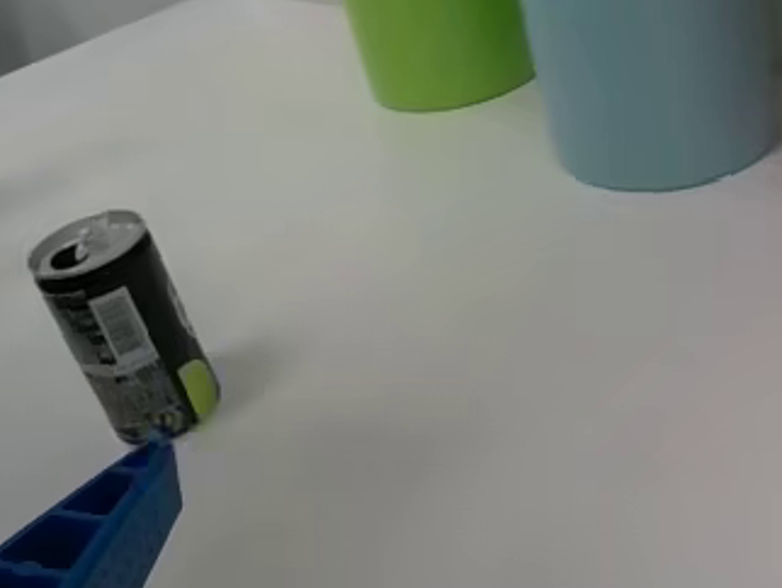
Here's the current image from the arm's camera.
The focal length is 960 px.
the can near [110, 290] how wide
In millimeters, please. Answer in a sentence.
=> To fit around the can near [110, 290], the fingers should spread 49 mm.
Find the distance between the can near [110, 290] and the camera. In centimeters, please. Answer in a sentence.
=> Looking through the camera, the can near [110, 290] is about 41.2 cm away.
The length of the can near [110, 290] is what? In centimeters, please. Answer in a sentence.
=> Tip to tip, the can near [110, 290] measures about 11.0 cm.
